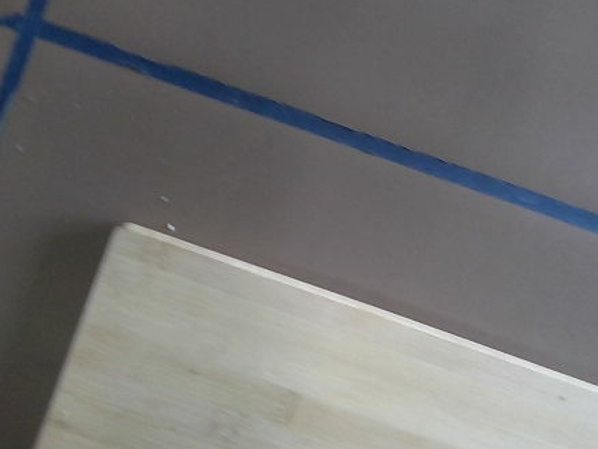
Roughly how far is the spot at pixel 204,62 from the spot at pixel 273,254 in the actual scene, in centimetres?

Approximately 11 centimetres

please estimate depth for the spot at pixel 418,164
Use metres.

Approximately 0.34 metres

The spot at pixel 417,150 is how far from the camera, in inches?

Approximately 14 inches

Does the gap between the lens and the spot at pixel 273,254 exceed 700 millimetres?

No

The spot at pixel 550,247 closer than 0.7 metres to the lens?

Yes

